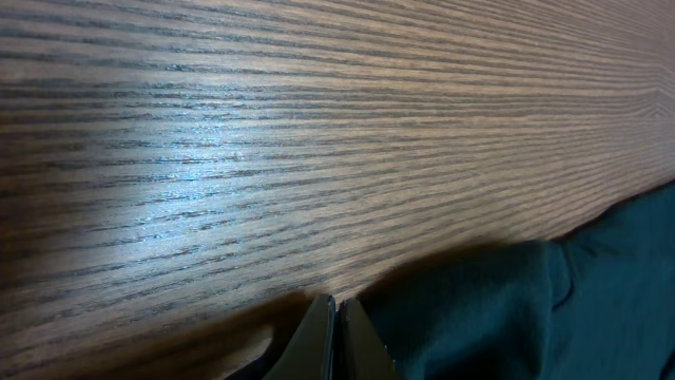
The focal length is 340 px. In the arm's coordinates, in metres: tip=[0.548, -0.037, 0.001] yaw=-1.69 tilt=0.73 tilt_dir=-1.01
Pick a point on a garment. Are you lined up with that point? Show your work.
Garment: pixel (538, 309)
Spot straight below the gripper: (321, 304)
Error right in the picture ≈ 0.105 m
Error up in the picture ≈ -0.019 m
Picture right, in the arm's axes = (cos(yaw), sin(yaw)) = (cos(-1.69), sin(-1.69)) = (-0.119, -0.993)
Picture up, in the arm's axes = (-sin(yaw), cos(yaw)) = (0.993, -0.119)
Move = error right * picture right + error up * picture up = 0.105 * (-0.119, -0.993) + (-0.019) * (0.993, -0.119) = (-0.031, -0.102) m
New position = tip + move = (0.548, -0.037) + (-0.031, -0.102) = (0.517, -0.139) m
Length of the move = sqrt((-0.031)^2 + (-0.102)^2) = 0.107 m
Lined up (within 0.02 m)? 0.107 >= 0.02, so no
